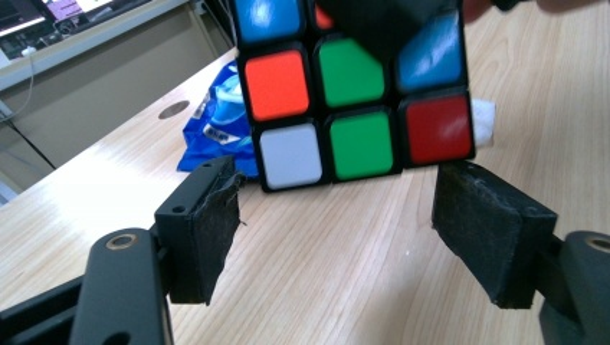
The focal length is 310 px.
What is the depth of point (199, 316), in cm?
17.4
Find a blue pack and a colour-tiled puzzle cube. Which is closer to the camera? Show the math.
Blue pack: pixel (216, 128), depth ~ 27.2 cm
Colour-tiled puzzle cube: pixel (357, 118), depth ~ 8.2 cm
Compare the depths: 8.2 < 27.2
Closer to the camera: colour-tiled puzzle cube
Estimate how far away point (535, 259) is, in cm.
6.4
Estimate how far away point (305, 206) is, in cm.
21.6
